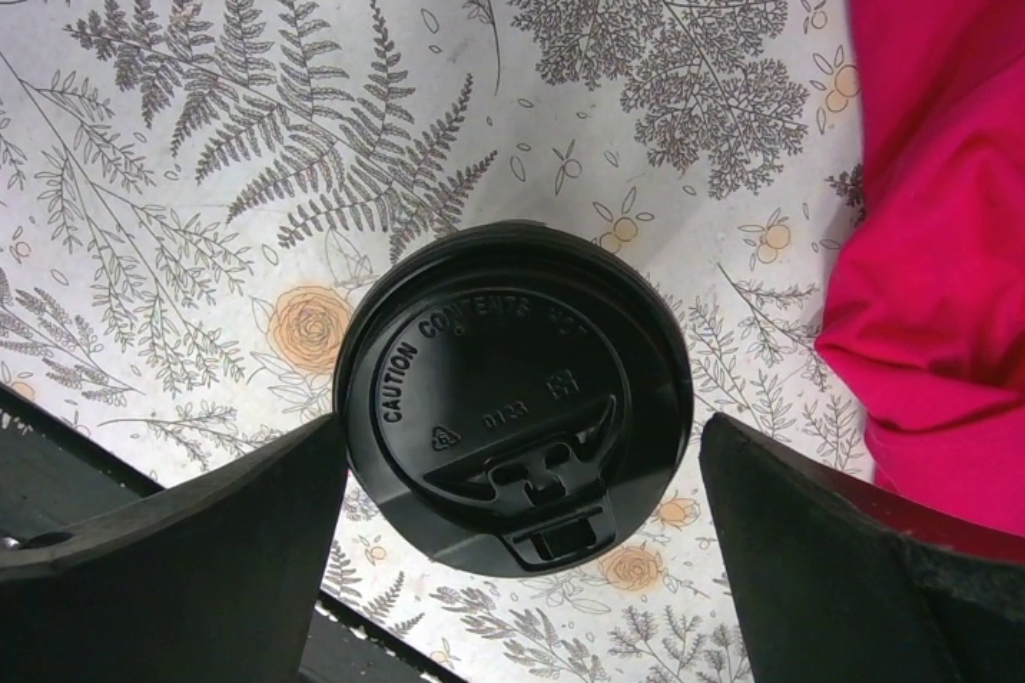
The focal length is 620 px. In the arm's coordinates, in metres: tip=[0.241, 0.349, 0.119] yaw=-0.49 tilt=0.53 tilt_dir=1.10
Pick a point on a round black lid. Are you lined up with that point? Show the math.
Round black lid: pixel (513, 380)
Spot straight below the gripper: (522, 426)
Gap right in the picture ≈ -0.001 m
Gap up in the picture ≈ 0.015 m
Picture right, in the arm's axes = (cos(yaw), sin(yaw)) = (cos(-0.49), sin(-0.49)) = (0.882, -0.471)
Picture up, in the arm's axes = (-sin(yaw), cos(yaw)) = (0.471, 0.882)
Move = gap right · picture right + gap up · picture up = -0.001 · (0.882, -0.471) + 0.015 · (0.471, 0.882) = (0.006, 0.014) m
Goal = tip + move = (0.241, 0.349) + (0.006, 0.014) = (0.247, 0.363) m
Length of the move = √(0.006² + 0.014²) = 0.015 m
Lined up (within 0.02 m)? 0.015 < 0.02, so yes
